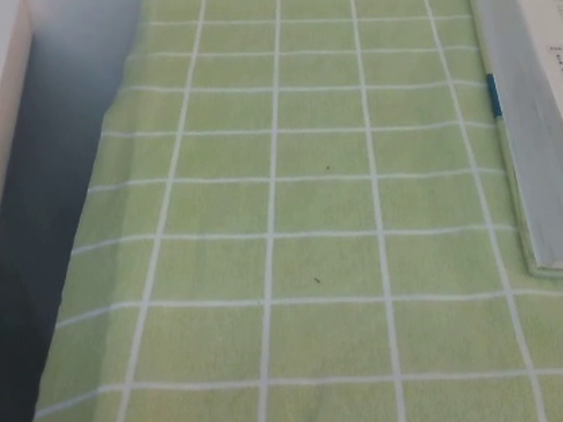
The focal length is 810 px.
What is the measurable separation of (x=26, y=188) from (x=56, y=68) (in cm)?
11.7

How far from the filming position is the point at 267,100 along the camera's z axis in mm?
455

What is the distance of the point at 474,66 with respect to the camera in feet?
1.54

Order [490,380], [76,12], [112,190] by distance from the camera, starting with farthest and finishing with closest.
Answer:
[76,12], [112,190], [490,380]

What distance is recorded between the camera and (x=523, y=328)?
1.047 ft

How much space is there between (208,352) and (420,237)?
108 millimetres

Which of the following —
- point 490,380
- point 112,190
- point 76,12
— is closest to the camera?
point 490,380

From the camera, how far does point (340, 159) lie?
0.41 meters

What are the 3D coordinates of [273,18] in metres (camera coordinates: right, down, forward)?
(-0.005, -0.125, 0.528)

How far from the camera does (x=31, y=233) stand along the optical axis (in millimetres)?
711

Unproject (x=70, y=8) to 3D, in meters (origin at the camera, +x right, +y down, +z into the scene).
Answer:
(-0.148, -0.144, 0.589)

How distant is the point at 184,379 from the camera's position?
313 millimetres

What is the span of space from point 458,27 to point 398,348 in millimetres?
263

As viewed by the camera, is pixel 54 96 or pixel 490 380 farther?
pixel 54 96

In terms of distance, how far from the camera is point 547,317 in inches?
12.69

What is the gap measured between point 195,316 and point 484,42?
0.26 metres

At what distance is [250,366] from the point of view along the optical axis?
0.32 metres

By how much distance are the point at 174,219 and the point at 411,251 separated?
0.11 meters

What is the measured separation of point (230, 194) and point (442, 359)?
0.14 meters

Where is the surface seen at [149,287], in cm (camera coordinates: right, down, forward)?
(-5.6, 3.3, 35.2)

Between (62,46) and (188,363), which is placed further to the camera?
(62,46)

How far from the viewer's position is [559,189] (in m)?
0.36

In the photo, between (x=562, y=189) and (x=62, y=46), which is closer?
(x=562, y=189)
